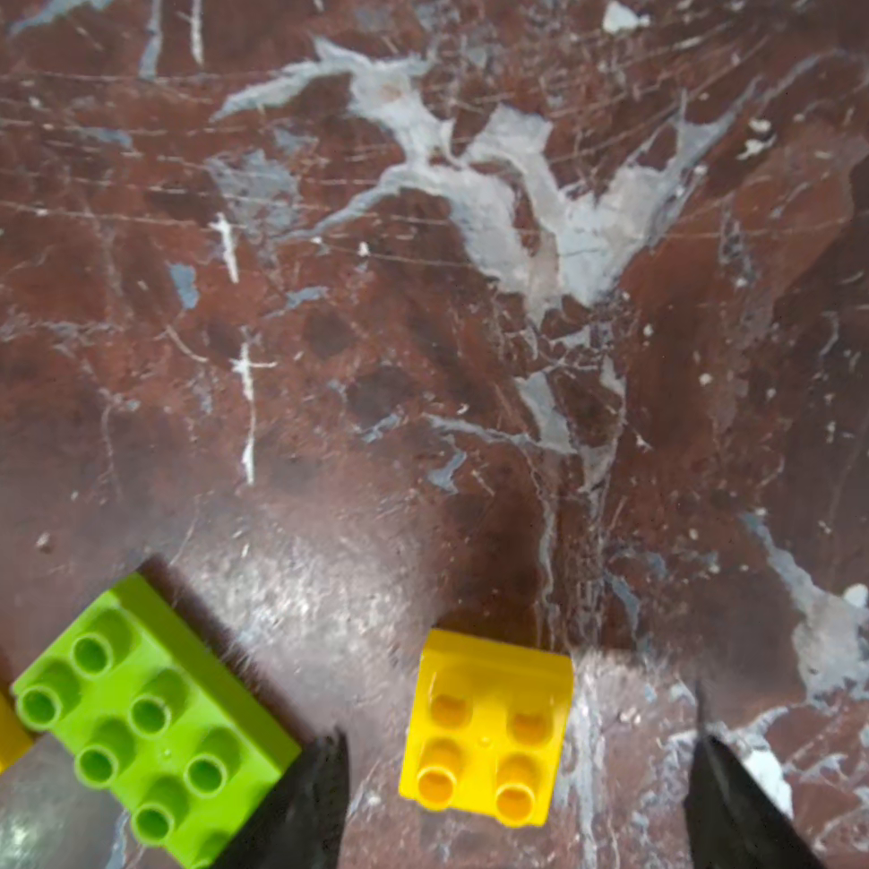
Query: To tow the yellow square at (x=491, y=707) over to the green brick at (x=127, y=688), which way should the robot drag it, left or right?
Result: Left
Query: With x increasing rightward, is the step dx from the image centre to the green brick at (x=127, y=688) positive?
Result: No
